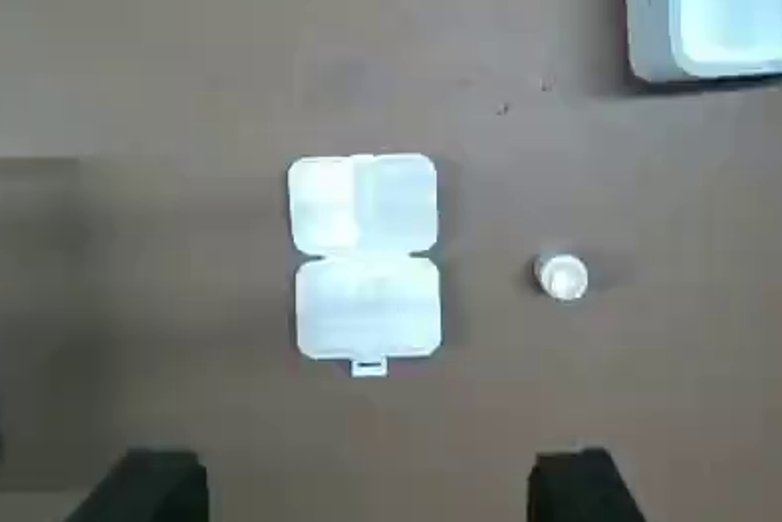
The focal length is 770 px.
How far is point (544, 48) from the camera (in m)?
0.581
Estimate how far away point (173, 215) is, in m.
0.595
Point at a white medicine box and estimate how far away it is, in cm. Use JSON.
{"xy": [366, 257], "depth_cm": 58.6}
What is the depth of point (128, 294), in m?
0.602
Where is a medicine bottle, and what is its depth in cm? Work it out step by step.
Pixel: (562, 276)
Endpoints: (532, 276), (588, 276)
Apparent size = 588 - 532 = 56 px
Physical size ≈ 4.1 cm
Distance from the camera = focal length · physical size / apparent size = 770 · 4.1 / 56 = 56.4 cm
